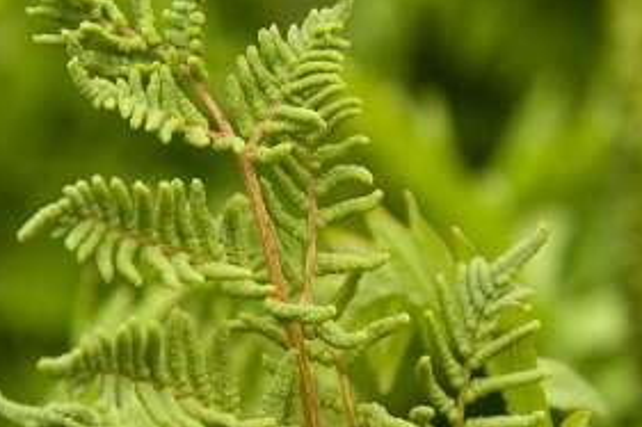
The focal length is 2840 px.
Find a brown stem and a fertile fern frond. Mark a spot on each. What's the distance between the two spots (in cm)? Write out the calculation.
Brown stem: at (279, 286), depth ~ 53.2 cm
Fertile fern frond: at (156, 234), depth ~ 52.6 cm
Gap across the image ~ 2.5 cm
Depth gap = 53.2 - 52.6 = 0.6 cm
Total distance = sqrt(gap across the image**2 + depth gap**2) = sqrt(2.5**2 + 0.6**2) = 2.6 cm
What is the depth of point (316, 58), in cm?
53.6
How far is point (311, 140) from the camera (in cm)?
53.7
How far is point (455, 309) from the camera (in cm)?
54.8
